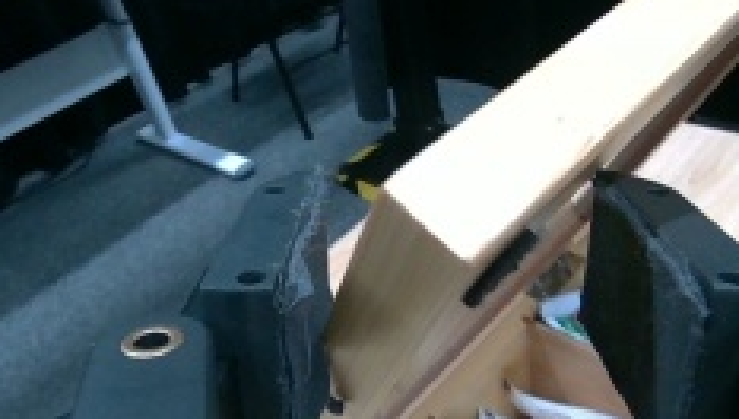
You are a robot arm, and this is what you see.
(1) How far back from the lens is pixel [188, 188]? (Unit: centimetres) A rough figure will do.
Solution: around 195cm
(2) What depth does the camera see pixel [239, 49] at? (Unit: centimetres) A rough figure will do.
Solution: around 251cm
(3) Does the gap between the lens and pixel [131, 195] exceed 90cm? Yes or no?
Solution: yes
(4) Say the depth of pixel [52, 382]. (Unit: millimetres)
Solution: around 1429mm
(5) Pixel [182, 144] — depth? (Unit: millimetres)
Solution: around 2075mm
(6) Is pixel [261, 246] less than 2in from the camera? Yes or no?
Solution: no
